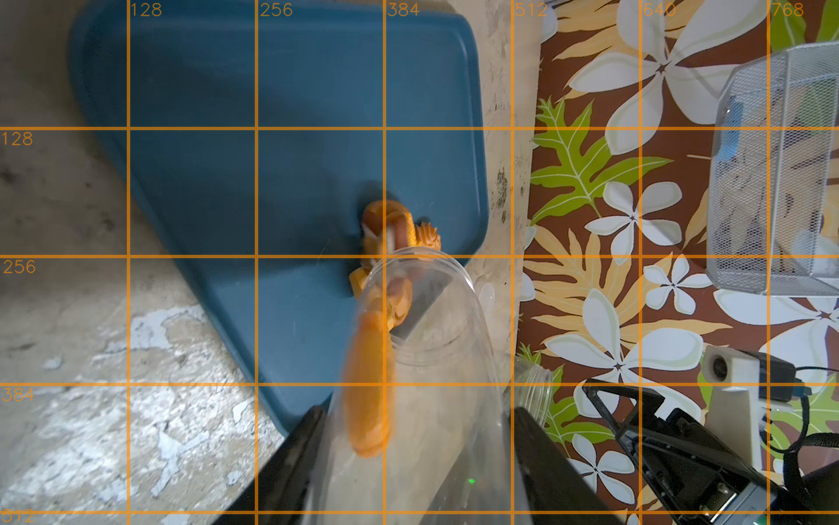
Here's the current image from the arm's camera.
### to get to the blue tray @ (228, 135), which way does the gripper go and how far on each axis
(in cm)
8.8 left; 7.4 up; 8.3 forward

